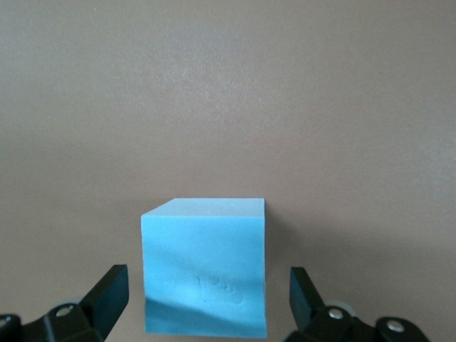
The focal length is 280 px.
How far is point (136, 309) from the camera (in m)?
0.197
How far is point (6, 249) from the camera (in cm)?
20.4
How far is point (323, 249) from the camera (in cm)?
18.2
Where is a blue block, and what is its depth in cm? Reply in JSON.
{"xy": [203, 244], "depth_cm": 12.3}
